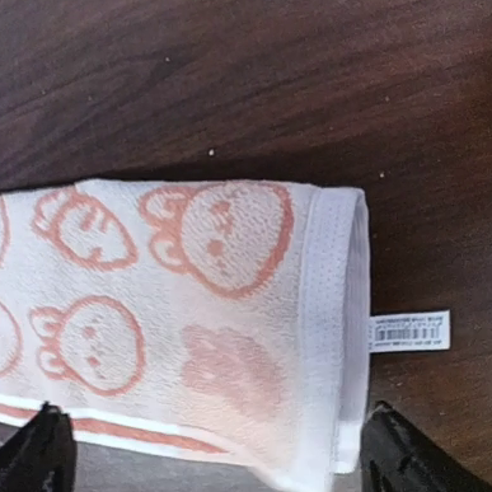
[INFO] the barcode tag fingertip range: 105 mm
